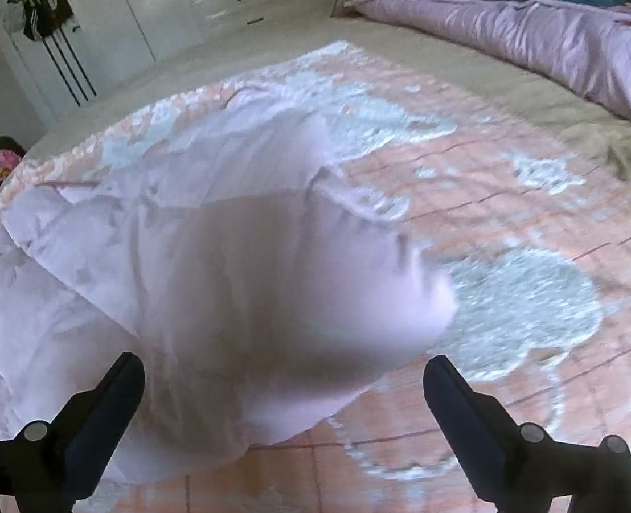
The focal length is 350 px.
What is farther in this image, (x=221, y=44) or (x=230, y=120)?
(x=221, y=44)

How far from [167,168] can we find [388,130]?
22.9 centimetres

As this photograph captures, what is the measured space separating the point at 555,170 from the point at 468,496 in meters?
0.26

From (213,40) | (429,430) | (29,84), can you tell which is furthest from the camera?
(29,84)

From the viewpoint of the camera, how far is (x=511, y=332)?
160 mm

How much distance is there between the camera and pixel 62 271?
173 millimetres

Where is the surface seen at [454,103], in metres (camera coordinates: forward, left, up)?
(0.361, -0.167, 0.179)

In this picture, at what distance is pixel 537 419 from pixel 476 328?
6.0cm

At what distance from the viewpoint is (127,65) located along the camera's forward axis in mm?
1972

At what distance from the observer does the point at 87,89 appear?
2.37m

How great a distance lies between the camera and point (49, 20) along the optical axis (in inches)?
68.49

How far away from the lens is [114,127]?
0.61 meters

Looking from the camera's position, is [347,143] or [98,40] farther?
[98,40]

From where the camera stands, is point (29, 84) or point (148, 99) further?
point (29, 84)

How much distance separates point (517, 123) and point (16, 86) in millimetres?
3579

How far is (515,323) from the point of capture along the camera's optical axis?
16.3cm

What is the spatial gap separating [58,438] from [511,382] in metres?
0.18

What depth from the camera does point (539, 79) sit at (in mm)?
391

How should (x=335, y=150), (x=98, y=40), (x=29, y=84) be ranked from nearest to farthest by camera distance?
(x=335, y=150) → (x=98, y=40) → (x=29, y=84)

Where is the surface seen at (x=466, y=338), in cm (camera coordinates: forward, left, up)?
(16.7, -7.9, -4.2)

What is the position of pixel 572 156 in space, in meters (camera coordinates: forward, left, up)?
(0.255, -0.247, 0.094)

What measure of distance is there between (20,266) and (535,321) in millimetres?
340

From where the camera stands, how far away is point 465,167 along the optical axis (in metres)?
0.27
